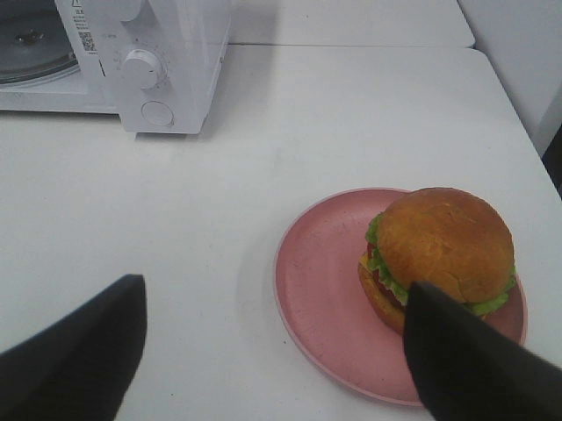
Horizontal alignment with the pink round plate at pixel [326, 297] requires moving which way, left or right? right
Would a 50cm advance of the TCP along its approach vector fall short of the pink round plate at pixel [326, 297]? no
